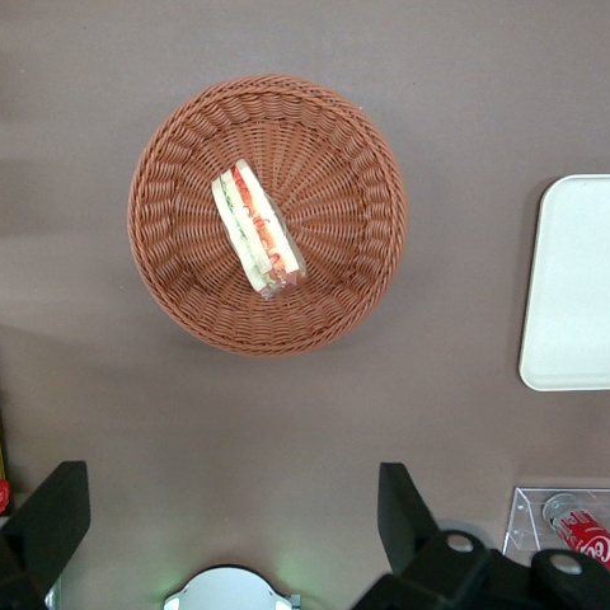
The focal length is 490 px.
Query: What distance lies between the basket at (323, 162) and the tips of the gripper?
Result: 17.3 inches
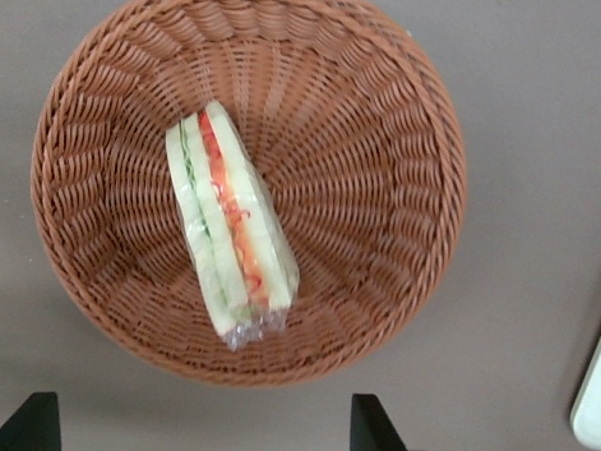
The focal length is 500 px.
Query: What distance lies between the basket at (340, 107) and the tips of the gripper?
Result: 9.8 inches
